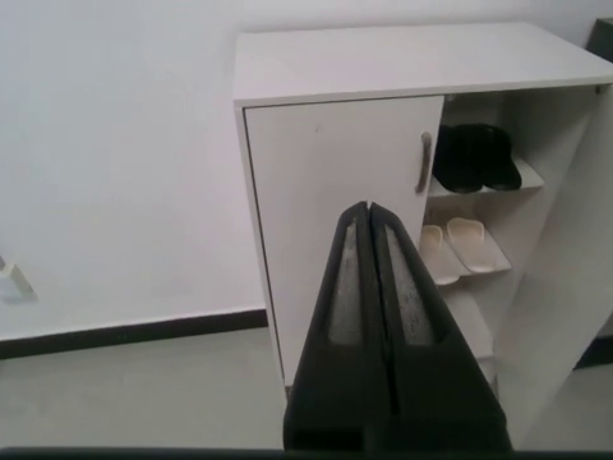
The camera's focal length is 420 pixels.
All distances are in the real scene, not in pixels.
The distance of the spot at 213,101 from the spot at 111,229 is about 13.4 inches.
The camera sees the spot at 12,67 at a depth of 25.4 inches.
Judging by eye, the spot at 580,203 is 22.5 inches from the camera.
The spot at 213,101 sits 27.7 inches from the camera.
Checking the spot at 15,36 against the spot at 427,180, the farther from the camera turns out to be the spot at 15,36.
